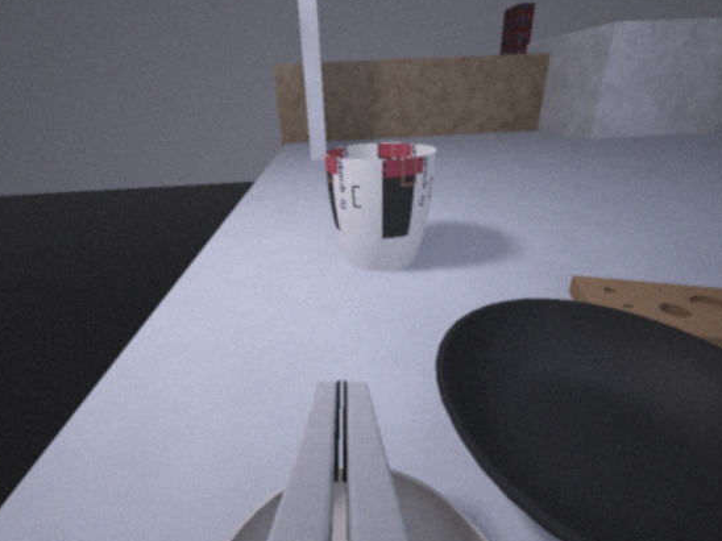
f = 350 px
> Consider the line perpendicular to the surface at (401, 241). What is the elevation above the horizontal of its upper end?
12 deg
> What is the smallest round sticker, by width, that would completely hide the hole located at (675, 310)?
15 mm
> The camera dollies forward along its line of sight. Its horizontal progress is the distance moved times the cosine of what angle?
27 deg
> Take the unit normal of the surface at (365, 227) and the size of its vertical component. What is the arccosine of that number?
82 deg
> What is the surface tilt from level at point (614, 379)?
31 deg
